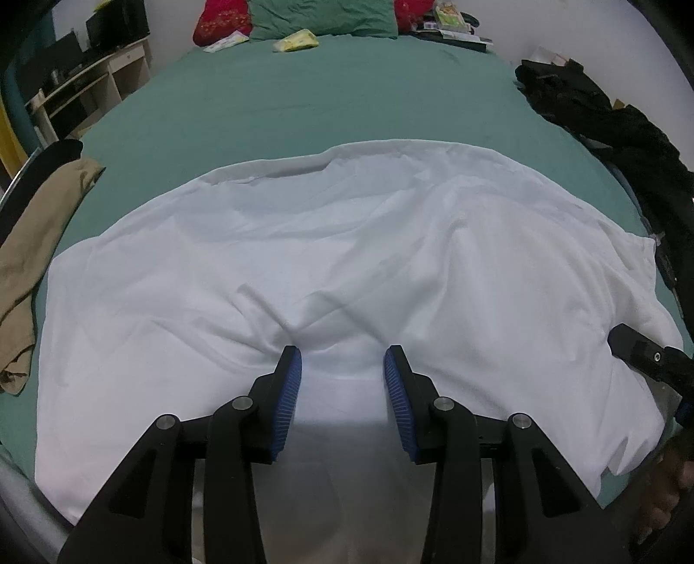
Q: 0.099 m — is the spot at pixel (x=432, y=277) closer than that to the camera? Answer yes or no.
A: No.
Q: I'd like to know the distance between the spot at pixel (x=283, y=505) and the spot at pixel (x=142, y=318). Roughly is fine.
A: 0.13 m.
Q: I need the actual distance from the spot at pixel (x=407, y=127) to the green-sheeted bed at (x=329, y=100), not the on-screen one. Roughly is fine. Don't guess: give "unknown" if it isn't shown.
A: 0.12 m.
